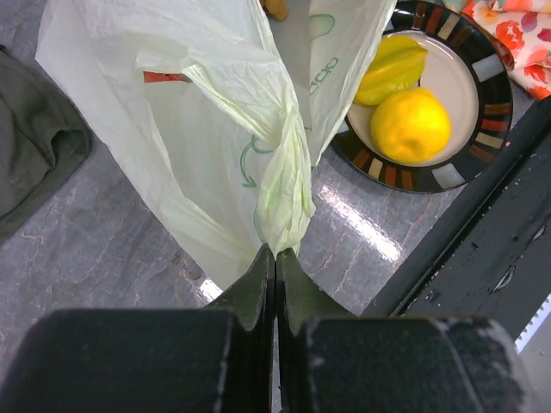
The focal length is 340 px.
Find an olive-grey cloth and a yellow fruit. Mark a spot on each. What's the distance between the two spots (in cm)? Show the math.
Olive-grey cloth: pixel (45, 135), depth ≈ 33.5 cm
Yellow fruit: pixel (410, 122), depth ≈ 31.6 cm
Offset in the image plane ≈ 35.8 cm
Depth offset = 33.5 − 31.6 = 1.9 cm
Straight-line distance = √(offset in the image plane² + depth offset²) = √(35.8² + 1.9²) = 35.9 cm
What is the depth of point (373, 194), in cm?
37.6
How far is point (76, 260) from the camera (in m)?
0.341
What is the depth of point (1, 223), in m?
0.335
